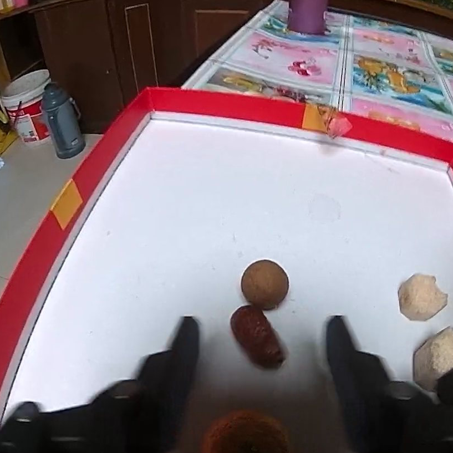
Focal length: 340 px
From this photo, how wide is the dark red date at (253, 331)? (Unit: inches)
0.6 inches.
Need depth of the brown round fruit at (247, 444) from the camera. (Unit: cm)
9.8 centimeters.
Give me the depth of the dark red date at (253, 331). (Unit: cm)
13.5 centimeters.
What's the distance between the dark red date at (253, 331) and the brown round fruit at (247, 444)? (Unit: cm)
4.8 centimeters.
